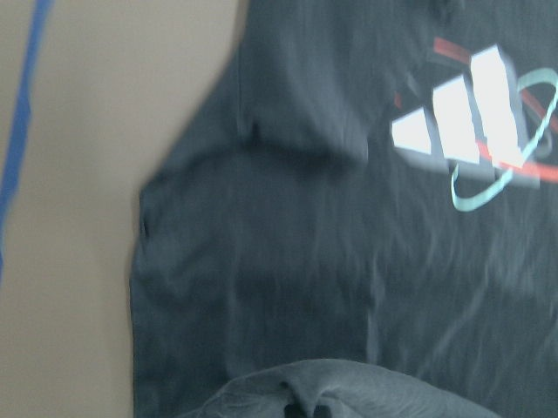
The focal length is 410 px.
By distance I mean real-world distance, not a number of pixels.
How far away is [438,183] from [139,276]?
255 mm

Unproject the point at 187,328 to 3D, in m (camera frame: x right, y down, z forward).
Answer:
(-0.066, 0.085, 0.292)

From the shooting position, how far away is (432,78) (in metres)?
0.35

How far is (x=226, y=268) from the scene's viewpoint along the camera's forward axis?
0.977 ft

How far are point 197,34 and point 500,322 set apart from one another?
36.2 centimetres

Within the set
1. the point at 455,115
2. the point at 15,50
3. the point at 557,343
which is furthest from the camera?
the point at 557,343

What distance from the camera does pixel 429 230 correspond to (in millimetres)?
351

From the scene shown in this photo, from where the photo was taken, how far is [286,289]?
1.023 ft

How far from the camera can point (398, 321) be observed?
344 mm

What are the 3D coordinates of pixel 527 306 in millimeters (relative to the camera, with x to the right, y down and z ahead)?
(237, 91, 387)

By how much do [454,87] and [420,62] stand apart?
1.56 inches

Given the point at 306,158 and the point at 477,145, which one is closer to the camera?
the point at 306,158

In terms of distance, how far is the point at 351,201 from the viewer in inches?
12.92

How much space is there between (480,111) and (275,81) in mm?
195

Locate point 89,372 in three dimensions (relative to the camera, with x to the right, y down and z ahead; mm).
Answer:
(-128, 109, 273)

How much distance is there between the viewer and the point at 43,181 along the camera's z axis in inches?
10.35

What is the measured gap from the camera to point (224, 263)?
0.976ft

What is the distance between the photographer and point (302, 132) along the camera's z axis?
11.98 inches

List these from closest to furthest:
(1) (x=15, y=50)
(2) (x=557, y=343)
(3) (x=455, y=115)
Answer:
(1) (x=15, y=50) → (3) (x=455, y=115) → (2) (x=557, y=343)

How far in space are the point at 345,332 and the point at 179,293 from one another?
0.448 ft

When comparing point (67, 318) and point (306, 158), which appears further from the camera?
point (306, 158)

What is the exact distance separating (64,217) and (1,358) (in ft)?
0.32
